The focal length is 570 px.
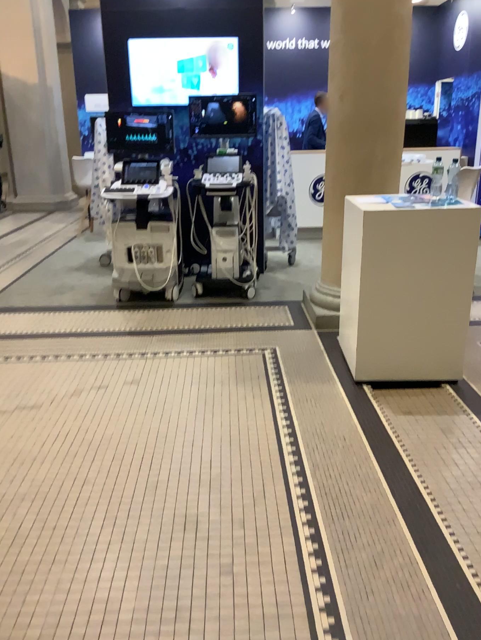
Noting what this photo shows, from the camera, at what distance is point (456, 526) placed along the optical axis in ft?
6.83

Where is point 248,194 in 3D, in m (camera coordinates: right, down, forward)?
(0.07, -1.07, 4.79)

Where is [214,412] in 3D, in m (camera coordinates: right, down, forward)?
(-0.14, 0.48, 2.98)

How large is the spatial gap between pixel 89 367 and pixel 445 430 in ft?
7.01

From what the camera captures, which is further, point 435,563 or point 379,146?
point 379,146

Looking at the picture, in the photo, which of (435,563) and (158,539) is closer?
(435,563)

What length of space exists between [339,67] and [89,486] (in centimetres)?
304

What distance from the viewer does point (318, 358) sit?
3.62 meters

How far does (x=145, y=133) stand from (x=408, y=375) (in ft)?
9.59

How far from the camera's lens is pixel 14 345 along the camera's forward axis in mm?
3955

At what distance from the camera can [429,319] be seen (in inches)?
123

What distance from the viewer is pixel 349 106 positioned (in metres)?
3.77

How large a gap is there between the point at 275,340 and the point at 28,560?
2.32 meters

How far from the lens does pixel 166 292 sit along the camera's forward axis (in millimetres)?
4798

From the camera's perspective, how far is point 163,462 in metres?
2.51

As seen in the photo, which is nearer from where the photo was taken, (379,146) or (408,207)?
(408,207)

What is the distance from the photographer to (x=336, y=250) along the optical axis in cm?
412

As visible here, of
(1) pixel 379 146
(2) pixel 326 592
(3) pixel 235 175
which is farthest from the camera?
(3) pixel 235 175

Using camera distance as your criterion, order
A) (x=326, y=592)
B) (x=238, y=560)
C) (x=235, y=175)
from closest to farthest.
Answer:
(x=326, y=592)
(x=238, y=560)
(x=235, y=175)

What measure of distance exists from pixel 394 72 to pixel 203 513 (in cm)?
300

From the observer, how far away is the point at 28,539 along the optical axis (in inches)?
80.7

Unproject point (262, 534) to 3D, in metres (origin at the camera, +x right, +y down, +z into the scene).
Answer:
(0.08, 0.78, 2.06)

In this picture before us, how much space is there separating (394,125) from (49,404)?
2.82m
